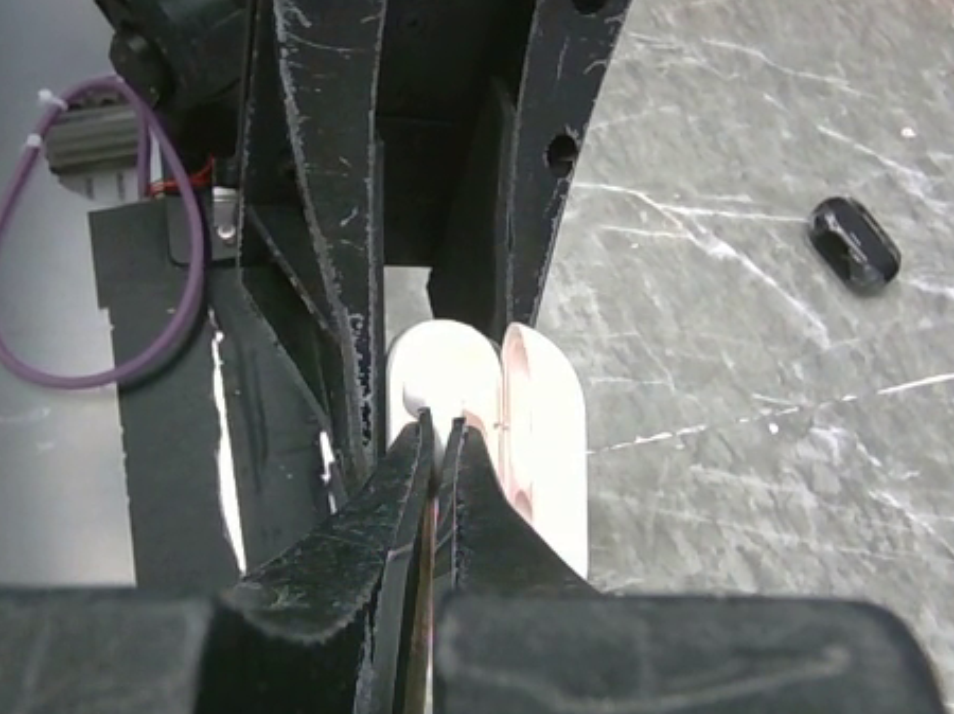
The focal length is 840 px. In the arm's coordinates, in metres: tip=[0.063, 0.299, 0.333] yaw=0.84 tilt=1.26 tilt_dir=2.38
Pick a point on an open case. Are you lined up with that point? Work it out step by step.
Open case: pixel (509, 409)
Going straight down, the gripper lands at: (414, 598)
Gap right in the picture ≈ 0.014 m
Gap up in the picture ≈ 0.011 m
Picture right, in the arm's axes = (cos(yaw), sin(yaw)) = (cos(0.84), sin(0.84)) = (0.667, 0.745)
Picture up, in the arm's axes = (-sin(yaw), cos(yaw)) = (-0.745, 0.667)
Move = gap right × picture right + gap up × picture up = 0.014 × (0.667, 0.745) + 0.011 × (-0.745, 0.667) = (0.001, 0.018) m
New position = tip + move = (0.063, 0.299) + (0.001, 0.018) = (0.064, 0.317) m
Length of the move = √(0.001² + 0.018²) = 0.018 m
Lined up (within 0.02 m)? 0.018 < 0.02, so yes
